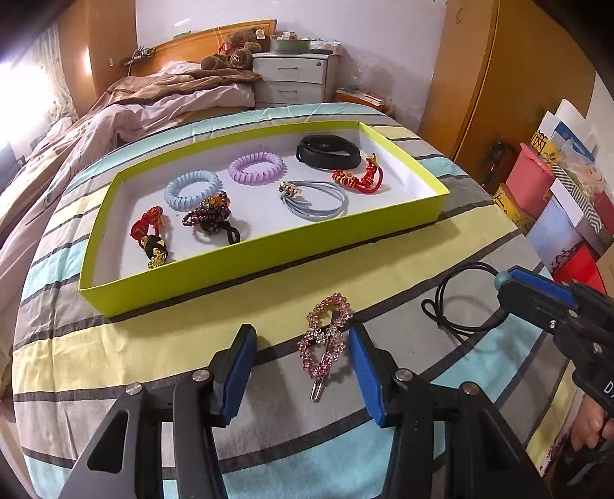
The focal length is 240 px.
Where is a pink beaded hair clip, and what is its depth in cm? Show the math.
Pixel: (331, 335)
Endpoints: (300, 339), (341, 352)
Span in the image = √((341 - 300)² + (352 - 339)²) = 43 px
Actual span ≈ 2.3 cm
Depth = focal length · actual span / span in the image = 240 · 2.3 / 43 = 12.8 cm
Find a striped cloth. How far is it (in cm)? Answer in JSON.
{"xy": [286, 446], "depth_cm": 9.0}
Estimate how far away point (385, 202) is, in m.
0.19
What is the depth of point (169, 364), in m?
0.11
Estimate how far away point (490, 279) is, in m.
0.15
